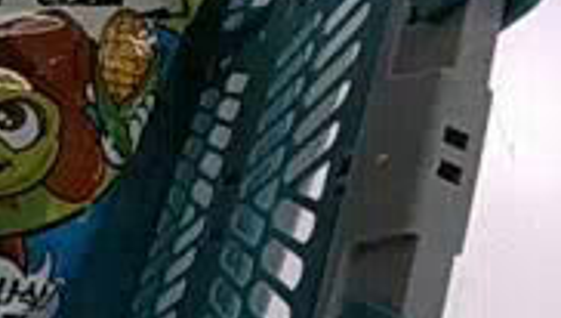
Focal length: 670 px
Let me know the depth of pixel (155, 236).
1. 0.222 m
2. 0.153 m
1
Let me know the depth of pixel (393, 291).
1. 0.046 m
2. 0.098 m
2
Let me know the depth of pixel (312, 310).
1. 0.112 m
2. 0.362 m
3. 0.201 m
1
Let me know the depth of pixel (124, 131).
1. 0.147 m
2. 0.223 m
2
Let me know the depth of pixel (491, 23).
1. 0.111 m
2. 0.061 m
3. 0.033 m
1
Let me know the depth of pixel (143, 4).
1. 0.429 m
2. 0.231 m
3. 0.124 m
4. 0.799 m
2
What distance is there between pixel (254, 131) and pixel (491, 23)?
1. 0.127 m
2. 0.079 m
2
